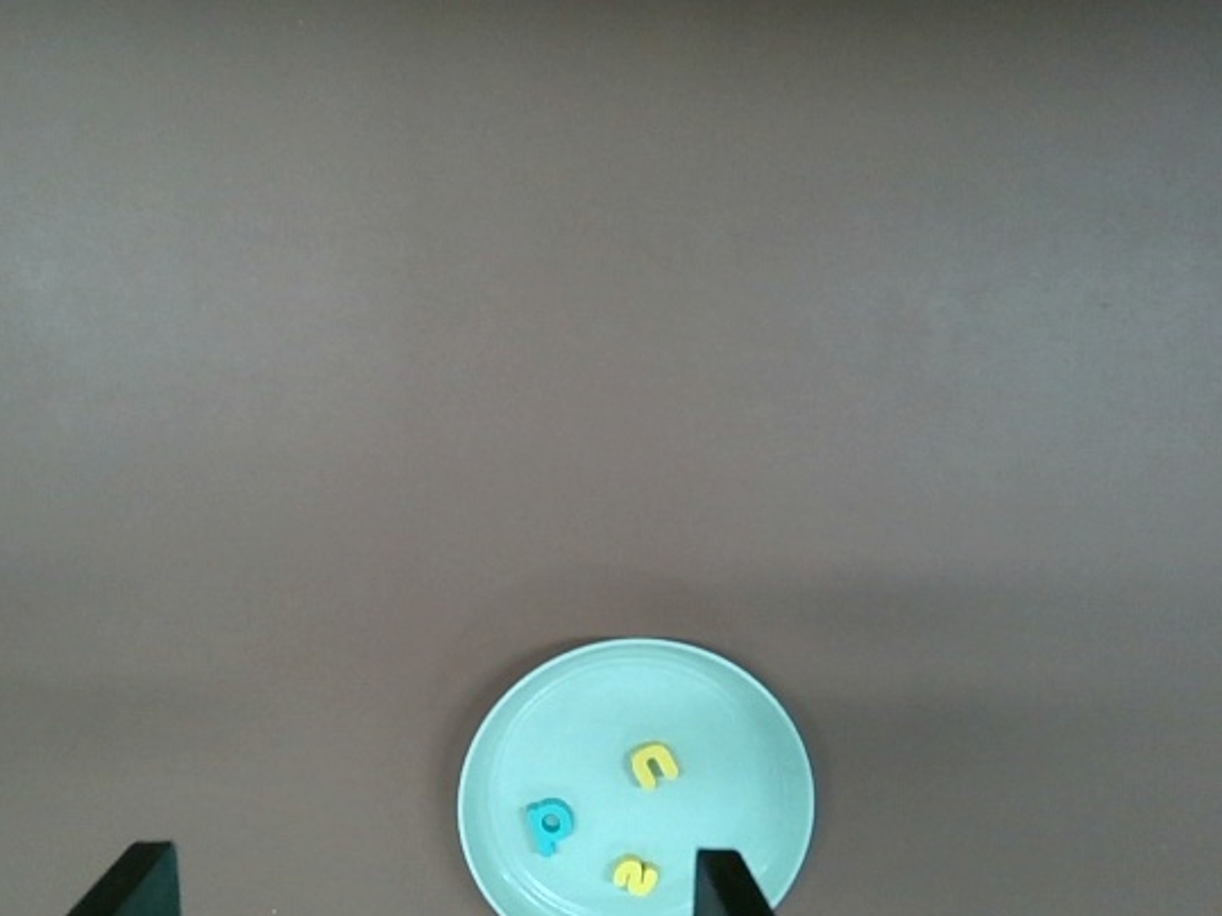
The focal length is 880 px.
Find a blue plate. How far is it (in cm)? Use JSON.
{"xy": [554, 806], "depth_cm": 50.4}
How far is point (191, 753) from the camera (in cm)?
51.4
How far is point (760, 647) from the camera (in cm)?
49.6
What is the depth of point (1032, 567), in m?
0.487
